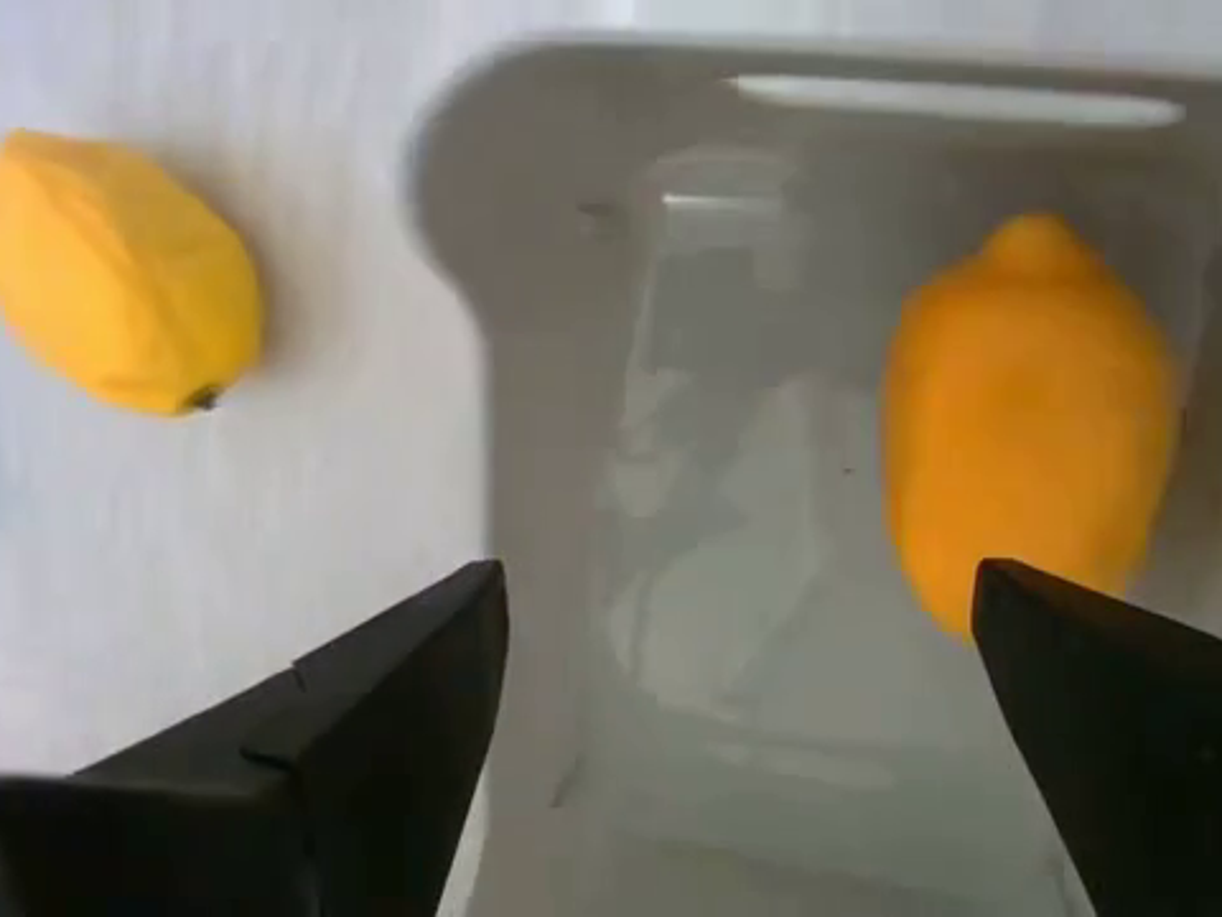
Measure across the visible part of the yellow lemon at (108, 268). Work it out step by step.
Real size ≈ 4.8 cm
Endpoints: (32, 353), (182, 187)
Size in the image = √((182 − 32)² + (353 − 187)²) = 224 px
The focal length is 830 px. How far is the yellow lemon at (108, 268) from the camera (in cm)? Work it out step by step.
Distance from the camera = focal length × real size / size in the image = 830 × 4.8 / 224 = 17.8 cm
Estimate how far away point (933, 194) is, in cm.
16.4
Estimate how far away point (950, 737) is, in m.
0.199
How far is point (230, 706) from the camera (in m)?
0.068
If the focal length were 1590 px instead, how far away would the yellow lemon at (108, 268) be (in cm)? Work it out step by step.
Distance from the camera = focal length × real size / size in the image = 1590 × 4.8 / 224 = 34.1 cm
